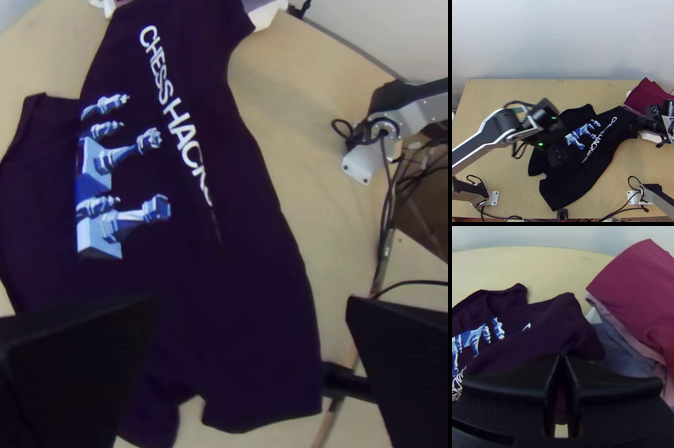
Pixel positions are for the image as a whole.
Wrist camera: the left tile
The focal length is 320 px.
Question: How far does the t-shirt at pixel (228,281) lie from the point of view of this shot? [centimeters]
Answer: The camera is 34.3 cm from the t-shirt at pixel (228,281).

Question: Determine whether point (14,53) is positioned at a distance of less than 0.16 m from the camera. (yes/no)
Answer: no

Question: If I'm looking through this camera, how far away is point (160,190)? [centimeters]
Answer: About 35.5 cm from the camera.

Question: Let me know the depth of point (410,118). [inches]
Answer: Approximately 13.9 in.

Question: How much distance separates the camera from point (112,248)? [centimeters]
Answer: 33.9 cm or so.

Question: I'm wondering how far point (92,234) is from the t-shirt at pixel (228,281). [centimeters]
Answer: approx 15.8 cm

